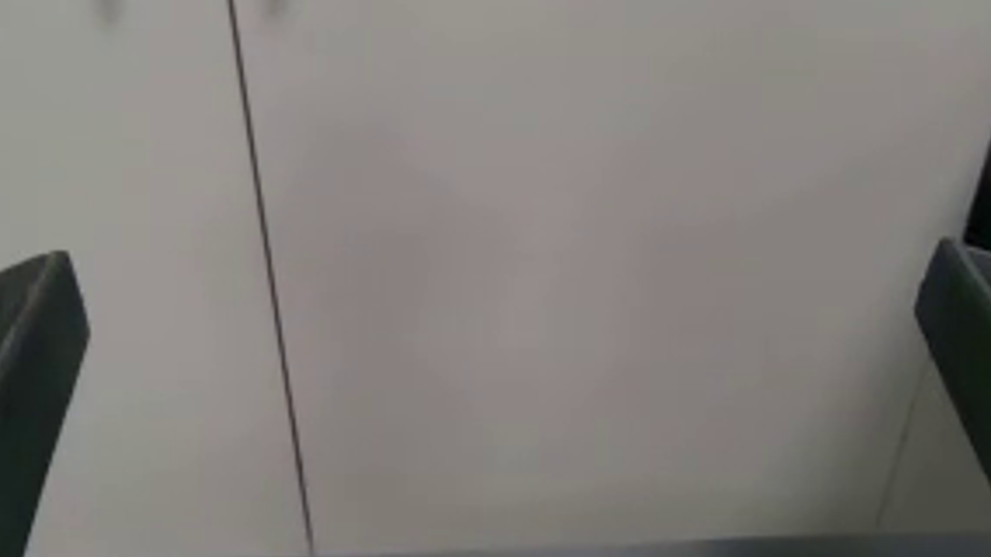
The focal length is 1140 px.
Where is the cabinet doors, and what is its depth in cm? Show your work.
Pixel: (530, 109)
Edge pixels: (255, 123), (989, 123)
Size in pixels = 989 - 255 = 734 px
True size ~ 40.4 cm
Depth = focal length * true size / size in pixels = 1140 * 40.4 / 734 = 62.7 cm
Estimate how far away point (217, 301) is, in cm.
68.7
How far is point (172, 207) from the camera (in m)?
0.644
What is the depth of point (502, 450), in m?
0.770
